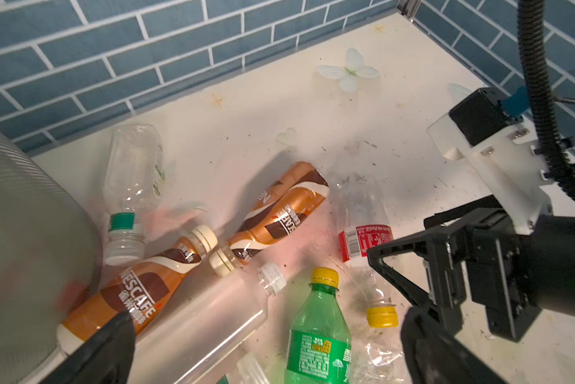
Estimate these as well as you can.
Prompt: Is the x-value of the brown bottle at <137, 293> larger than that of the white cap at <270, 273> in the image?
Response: No.

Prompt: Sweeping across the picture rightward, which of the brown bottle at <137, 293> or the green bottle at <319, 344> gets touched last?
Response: The green bottle.

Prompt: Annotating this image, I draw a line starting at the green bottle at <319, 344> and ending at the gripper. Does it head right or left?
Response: Left.

